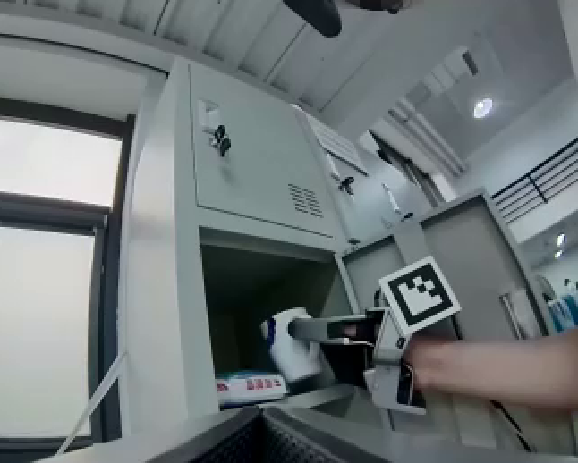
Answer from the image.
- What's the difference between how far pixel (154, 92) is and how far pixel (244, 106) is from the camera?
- approximately 24.4 inches
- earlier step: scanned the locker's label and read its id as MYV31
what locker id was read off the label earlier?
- the locker id read earlier was MYV31.
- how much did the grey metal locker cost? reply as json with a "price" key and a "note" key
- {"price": null, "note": "can't tell the price from the photo"}
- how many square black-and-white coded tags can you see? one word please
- one
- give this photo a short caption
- gripper handling a cup at an open locker
